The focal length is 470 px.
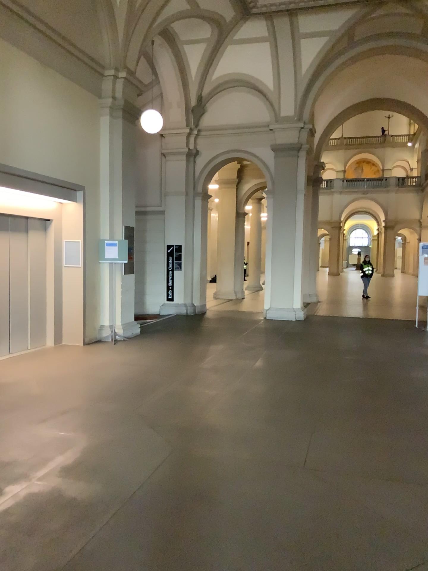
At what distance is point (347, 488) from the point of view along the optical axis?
10.5 ft

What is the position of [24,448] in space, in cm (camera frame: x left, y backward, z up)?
(147, -369, -132)

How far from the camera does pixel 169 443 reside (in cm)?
384

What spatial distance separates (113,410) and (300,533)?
7.80 feet

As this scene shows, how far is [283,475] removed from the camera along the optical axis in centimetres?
335

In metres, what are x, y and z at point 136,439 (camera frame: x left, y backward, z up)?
(0.64, -3.92, -1.32)

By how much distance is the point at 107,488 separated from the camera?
3.12 metres

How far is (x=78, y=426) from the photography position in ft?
13.6

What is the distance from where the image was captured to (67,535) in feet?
8.54

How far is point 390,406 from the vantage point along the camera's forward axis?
482 centimetres

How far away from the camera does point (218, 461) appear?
11.6ft

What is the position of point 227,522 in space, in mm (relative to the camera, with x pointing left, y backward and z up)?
(-83, -2766, -1416)

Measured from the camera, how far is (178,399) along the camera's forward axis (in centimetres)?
493

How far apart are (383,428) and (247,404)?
52.0 inches
